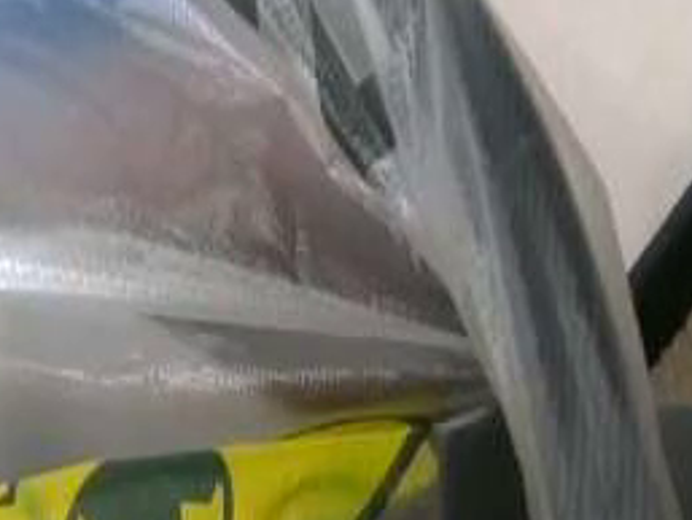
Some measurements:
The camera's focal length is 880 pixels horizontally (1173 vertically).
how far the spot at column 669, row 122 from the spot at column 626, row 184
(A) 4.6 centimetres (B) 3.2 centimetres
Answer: B
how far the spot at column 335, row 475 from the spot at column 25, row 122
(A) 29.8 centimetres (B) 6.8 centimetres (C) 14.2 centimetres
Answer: B
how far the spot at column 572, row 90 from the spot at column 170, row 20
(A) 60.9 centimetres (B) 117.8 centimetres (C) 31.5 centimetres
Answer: C
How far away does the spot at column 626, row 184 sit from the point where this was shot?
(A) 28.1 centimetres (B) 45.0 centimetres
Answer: B
